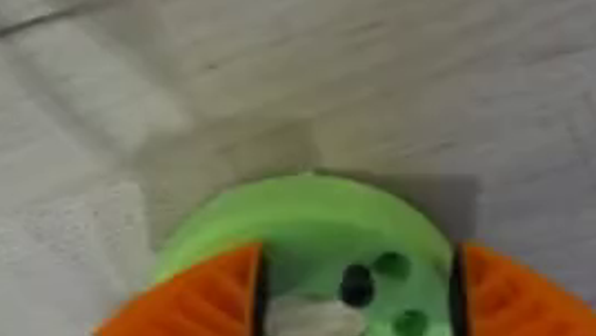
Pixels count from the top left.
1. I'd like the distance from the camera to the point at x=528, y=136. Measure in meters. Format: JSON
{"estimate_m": 0.205}
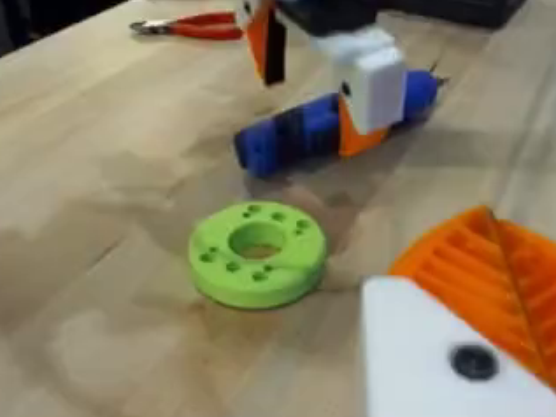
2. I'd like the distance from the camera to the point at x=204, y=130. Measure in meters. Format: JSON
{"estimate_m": 0.576}
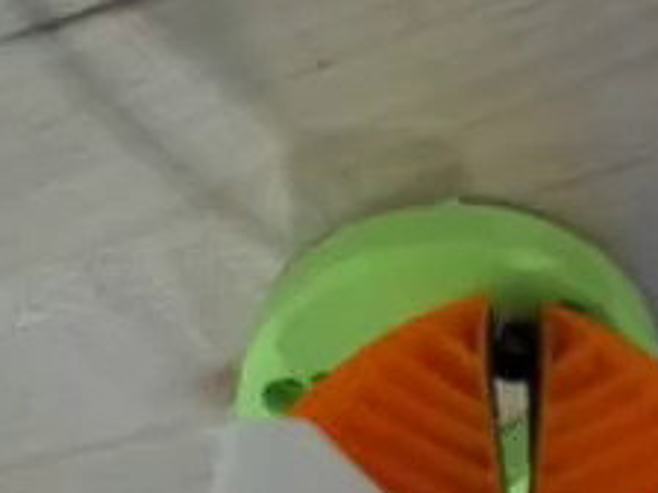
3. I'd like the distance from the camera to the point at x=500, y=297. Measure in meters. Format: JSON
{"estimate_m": 0.208}
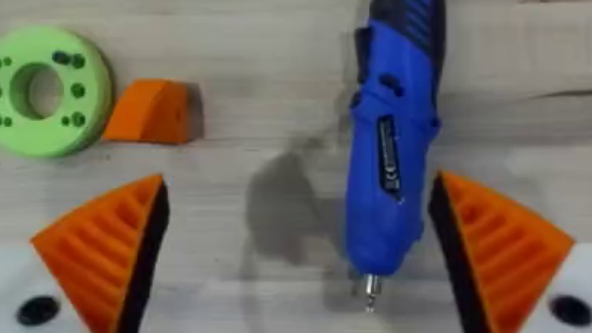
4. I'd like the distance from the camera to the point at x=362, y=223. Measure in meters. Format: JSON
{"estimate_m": 0.330}
